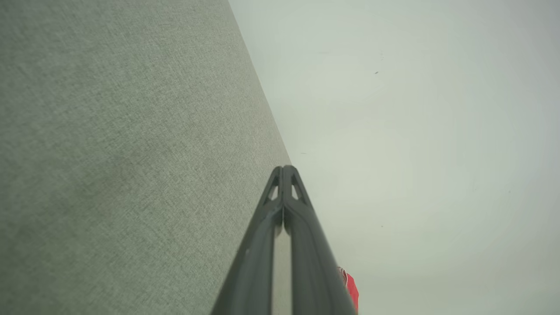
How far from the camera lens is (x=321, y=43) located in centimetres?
44.0

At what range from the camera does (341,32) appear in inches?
16.73

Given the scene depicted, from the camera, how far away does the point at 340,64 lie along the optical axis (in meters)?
0.452

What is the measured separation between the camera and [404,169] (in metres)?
0.541

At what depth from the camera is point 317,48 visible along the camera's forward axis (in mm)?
445
